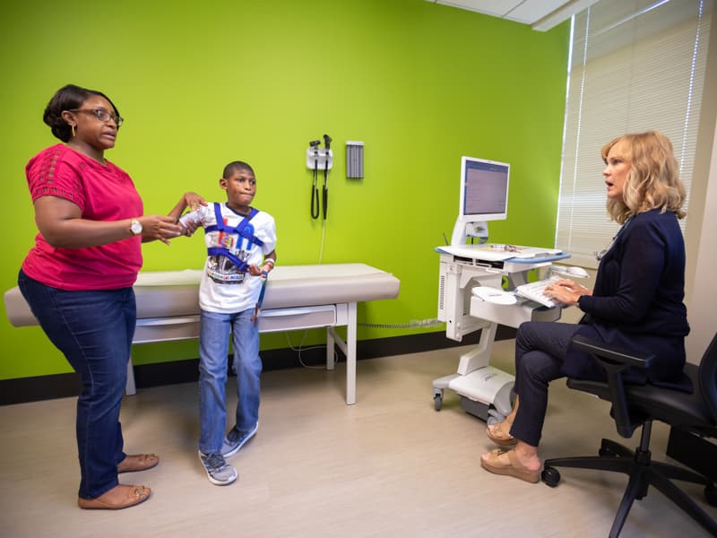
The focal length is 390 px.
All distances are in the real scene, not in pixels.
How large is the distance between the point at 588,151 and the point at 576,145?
125mm

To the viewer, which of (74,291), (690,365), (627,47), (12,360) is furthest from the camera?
(627,47)

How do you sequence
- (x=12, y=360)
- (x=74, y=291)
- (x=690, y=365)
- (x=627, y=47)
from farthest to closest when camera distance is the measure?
(x=627, y=47), (x=12, y=360), (x=690, y=365), (x=74, y=291)

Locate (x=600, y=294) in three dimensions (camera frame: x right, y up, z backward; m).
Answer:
(0.88, -0.09, -1.42)

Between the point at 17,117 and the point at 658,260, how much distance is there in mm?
2844

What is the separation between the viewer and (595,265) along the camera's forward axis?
2.90 meters

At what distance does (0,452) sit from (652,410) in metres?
2.53

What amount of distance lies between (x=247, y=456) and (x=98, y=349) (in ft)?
2.61

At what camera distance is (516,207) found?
3107 millimetres

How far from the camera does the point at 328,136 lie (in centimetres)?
243

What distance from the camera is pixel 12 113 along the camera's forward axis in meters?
1.95

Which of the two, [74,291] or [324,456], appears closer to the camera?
[74,291]

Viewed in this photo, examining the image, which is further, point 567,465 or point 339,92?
point 339,92

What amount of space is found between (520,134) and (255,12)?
2.06m

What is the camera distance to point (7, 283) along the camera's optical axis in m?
2.06

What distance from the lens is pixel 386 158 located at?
265 centimetres

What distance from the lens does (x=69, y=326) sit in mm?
1183

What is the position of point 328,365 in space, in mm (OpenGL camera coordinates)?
(-202, -649, -2623)

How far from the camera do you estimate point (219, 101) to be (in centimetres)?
224

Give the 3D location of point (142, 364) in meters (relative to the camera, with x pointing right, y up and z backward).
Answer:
(-1.29, -0.57, -2.32)

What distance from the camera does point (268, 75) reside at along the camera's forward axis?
231 centimetres

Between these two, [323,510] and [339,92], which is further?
[339,92]

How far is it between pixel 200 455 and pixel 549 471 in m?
1.39
